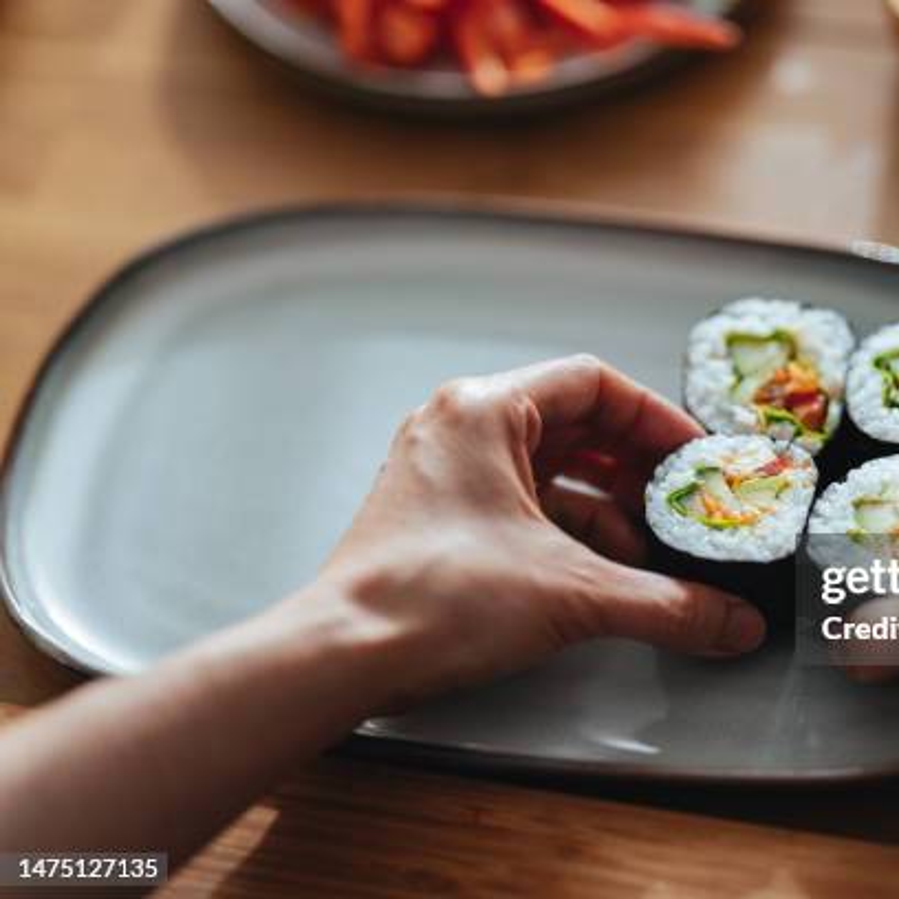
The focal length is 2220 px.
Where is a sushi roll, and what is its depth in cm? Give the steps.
Location: (732, 514)
Endpoints: (686, 446), (792, 607)
Span in the image = √((792 - 686)² + (607 - 446)²) = 193 px
Actual span ≈ 5.3 cm
Distance = focal length · actual span / span in the image = 2220 · 5.3 / 193 = 61.0 cm
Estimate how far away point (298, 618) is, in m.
0.537
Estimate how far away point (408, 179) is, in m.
0.746
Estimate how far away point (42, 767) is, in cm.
51.3
